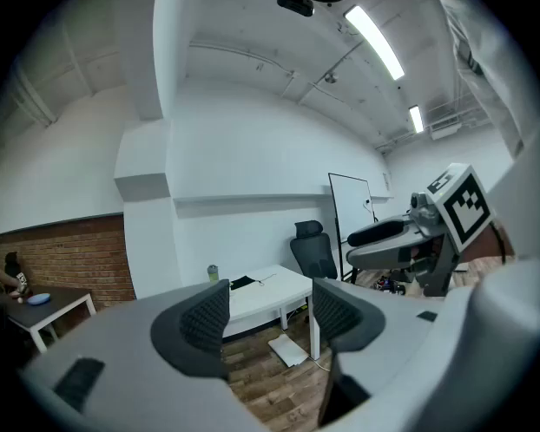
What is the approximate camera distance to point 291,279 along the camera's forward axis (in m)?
0.869

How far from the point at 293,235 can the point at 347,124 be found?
2.798 metres

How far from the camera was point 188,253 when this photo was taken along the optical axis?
3.316 feet

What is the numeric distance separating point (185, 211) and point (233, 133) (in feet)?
2.942

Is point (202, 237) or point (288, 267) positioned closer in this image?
point (202, 237)

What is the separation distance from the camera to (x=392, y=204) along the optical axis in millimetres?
3339

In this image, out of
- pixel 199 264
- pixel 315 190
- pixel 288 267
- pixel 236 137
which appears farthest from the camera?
pixel 315 190

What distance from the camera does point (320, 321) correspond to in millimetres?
71

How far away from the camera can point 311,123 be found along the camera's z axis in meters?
1.792

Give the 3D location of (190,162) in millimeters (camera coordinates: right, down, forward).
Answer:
(-674, -454, 972)

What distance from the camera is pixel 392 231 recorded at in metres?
0.159

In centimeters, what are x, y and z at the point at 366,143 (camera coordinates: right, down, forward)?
(266.6, -201.0, 285.2)

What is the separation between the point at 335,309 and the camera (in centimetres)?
6.0

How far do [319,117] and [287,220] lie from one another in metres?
2.019

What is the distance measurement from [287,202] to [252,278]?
918 millimetres

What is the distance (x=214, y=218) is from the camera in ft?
3.769

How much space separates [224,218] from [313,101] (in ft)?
7.749

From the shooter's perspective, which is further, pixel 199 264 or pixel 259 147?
pixel 259 147

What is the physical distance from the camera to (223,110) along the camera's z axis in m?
1.166

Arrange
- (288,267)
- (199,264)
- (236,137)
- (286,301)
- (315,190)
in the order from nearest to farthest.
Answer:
(286,301) → (199,264) → (236,137) → (288,267) → (315,190)

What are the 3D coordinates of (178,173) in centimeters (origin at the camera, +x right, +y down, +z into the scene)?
(-74.7, -35.1, 91.8)

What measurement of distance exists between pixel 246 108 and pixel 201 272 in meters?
1.833

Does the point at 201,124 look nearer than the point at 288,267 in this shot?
Yes
